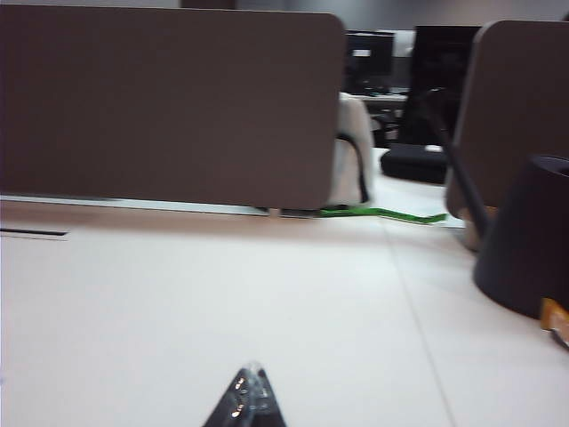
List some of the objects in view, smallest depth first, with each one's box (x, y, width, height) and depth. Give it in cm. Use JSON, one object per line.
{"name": "black desk lamp", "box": [423, 89, 146, 229], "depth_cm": 47.2}
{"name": "brown desk divider panel", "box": [446, 21, 123, 195], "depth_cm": 63.4}
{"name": "brown desk divider panel", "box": [0, 5, 345, 204], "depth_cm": 67.4}
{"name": "white bag", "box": [327, 93, 51, 113], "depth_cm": 77.6}
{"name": "green strap", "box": [320, 207, 126, 17], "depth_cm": 77.7}
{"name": "black computer monitor", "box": [398, 26, 82, 119], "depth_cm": 301.7}
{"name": "black computer monitor", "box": [343, 30, 51, 64], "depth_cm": 380.6}

